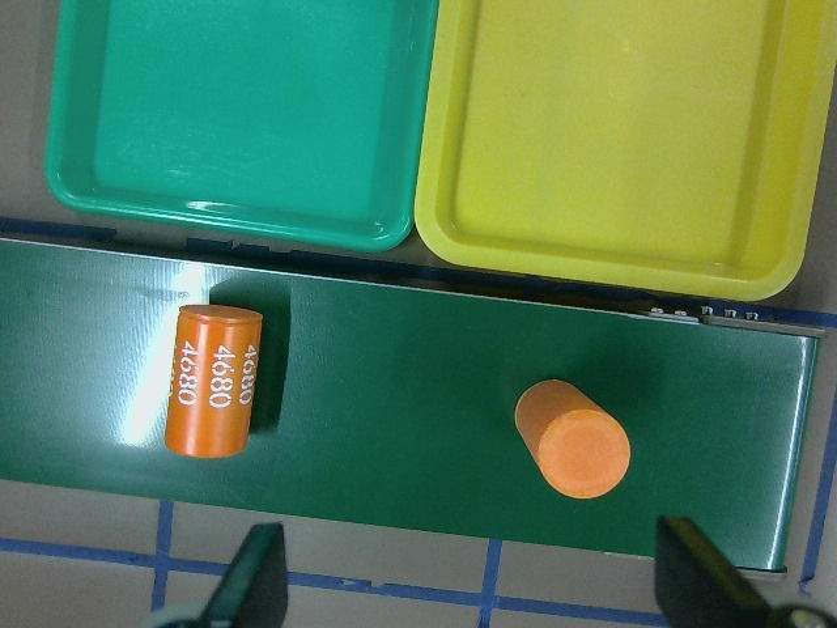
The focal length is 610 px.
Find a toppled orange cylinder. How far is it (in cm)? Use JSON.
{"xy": [580, 445], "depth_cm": 30.5}
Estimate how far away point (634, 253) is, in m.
0.432
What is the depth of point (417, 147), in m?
0.408
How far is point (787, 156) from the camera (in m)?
0.409
